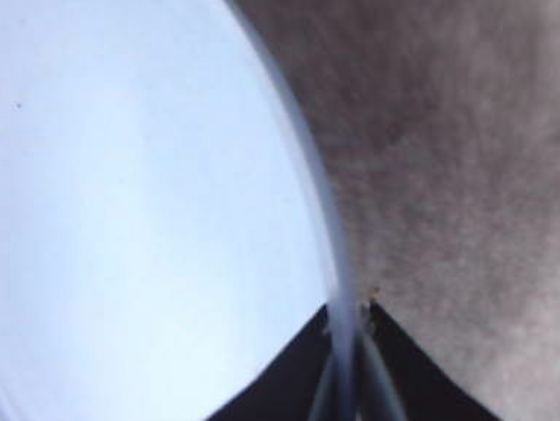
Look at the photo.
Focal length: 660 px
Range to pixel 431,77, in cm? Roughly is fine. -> It's about 17 centimetres away.
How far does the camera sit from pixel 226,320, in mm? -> About 183 millimetres.
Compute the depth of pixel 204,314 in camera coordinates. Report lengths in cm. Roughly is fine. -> Maybe 19 centimetres.
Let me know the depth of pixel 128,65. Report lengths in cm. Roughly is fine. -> 18 centimetres, roughly.
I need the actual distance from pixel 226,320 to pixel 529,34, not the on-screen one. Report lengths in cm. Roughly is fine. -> roughly 11 centimetres
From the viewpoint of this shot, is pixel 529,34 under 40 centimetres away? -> yes
